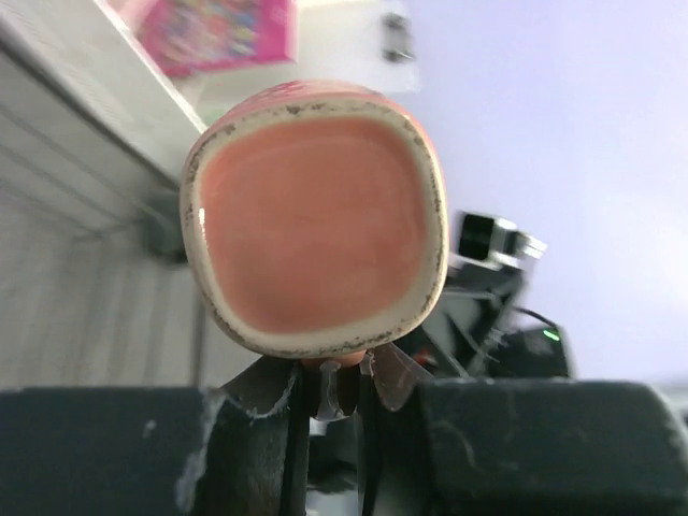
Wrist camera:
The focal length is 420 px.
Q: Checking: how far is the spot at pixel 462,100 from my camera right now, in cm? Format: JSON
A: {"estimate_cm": 63}
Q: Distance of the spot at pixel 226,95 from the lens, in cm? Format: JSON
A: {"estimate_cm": 45}
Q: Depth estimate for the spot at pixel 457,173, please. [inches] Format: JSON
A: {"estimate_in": 26}
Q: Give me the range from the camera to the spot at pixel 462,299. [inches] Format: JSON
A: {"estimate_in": 12}
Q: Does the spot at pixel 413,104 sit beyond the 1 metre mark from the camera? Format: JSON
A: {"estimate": false}
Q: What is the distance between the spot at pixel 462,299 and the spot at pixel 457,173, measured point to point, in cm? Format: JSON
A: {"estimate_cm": 42}
